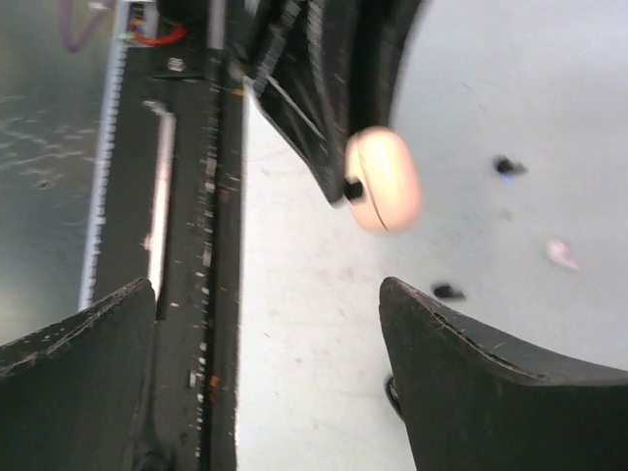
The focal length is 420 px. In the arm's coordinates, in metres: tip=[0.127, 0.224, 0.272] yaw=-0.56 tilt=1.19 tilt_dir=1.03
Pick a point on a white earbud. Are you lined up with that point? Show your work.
White earbud: at (381, 176)
Where the gripper would land if it went straight down: (287, 337)
Error right in the picture: about 0.054 m
Error up in the picture: about 0.061 m
Picture right, in the arm's axes = (cos(yaw), sin(yaw)) = (cos(-0.56), sin(-0.56)) = (0.847, -0.531)
Picture up, in the arm's axes = (-sin(yaw), cos(yaw)) = (0.531, 0.847)
Move = error right * picture right + error up * picture up = 0.054 * (0.847, -0.531) + 0.061 * (0.531, 0.847) = (0.078, 0.023) m
New position = tip + move = (0.127, 0.224) + (0.078, 0.023) = (0.205, 0.247) m
Distance to move = sqrt(0.078^2 + 0.023^2) = 0.081 m
Lined up (within 0.02 m)? 0.081 >= 0.02, so no
